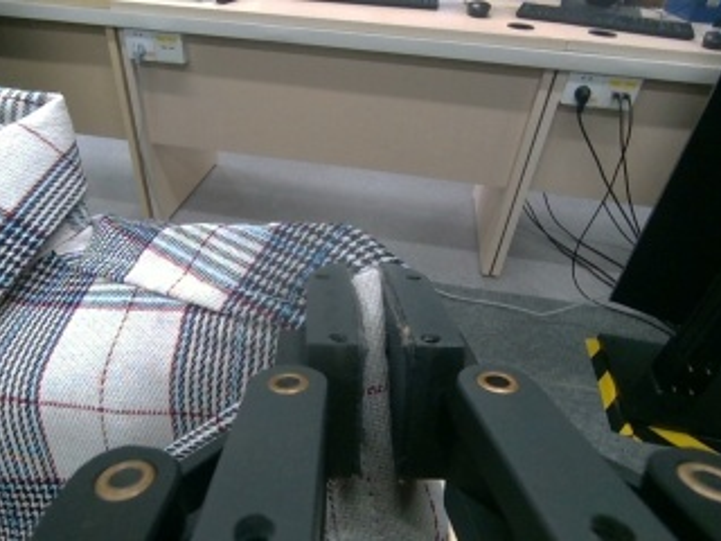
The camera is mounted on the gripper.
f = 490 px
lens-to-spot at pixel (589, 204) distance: 2.11 metres
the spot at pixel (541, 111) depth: 1.33 metres
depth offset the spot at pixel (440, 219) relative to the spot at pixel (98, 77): 0.55 metres
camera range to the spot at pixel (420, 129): 1.40 metres
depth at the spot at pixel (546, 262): 1.78 metres
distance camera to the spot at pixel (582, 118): 1.32 metres
